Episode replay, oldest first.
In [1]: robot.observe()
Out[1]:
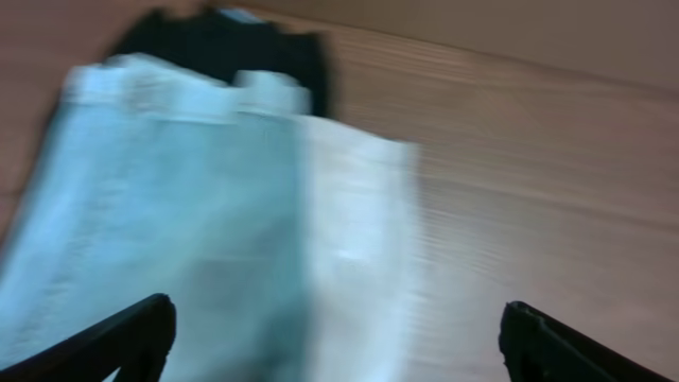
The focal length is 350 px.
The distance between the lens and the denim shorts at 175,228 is 27.6 centimetres.
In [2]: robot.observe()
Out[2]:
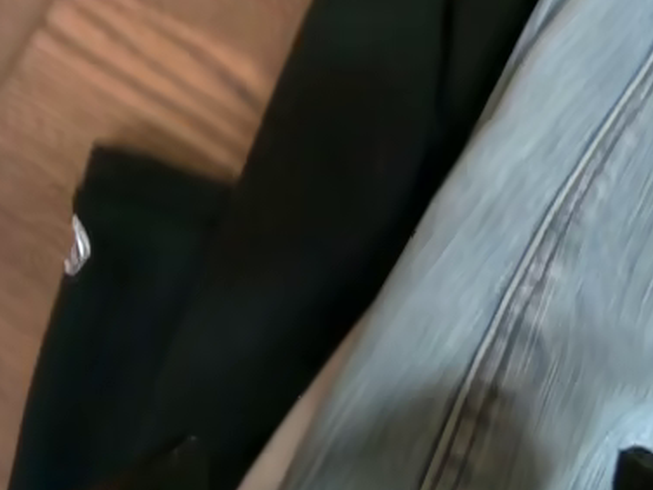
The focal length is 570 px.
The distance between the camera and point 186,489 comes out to 9.1 centimetres.
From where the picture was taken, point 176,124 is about 21.5 centimetres away.
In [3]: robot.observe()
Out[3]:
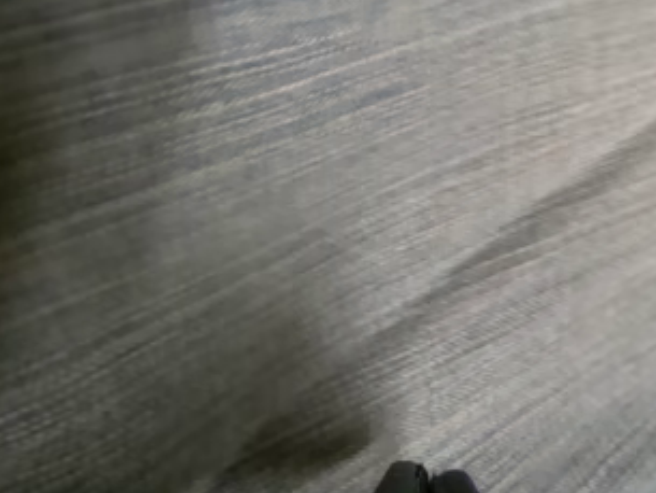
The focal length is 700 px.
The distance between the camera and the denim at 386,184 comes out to 9.7 centimetres.
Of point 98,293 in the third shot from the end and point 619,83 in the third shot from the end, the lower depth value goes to point 98,293 in the third shot from the end.
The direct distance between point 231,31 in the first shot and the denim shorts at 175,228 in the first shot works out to 20.7 centimetres.
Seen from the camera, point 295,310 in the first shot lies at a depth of 27.1 centimetres.
